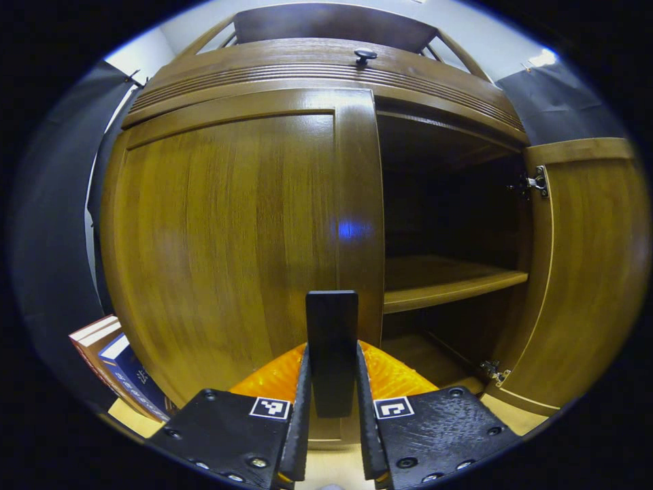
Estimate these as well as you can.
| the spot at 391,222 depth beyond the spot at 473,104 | 34.8 cm. |
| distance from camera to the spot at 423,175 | 49.4 cm. |
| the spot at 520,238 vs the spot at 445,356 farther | The spot at 445,356. |
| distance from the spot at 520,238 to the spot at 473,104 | 23.1 cm. |
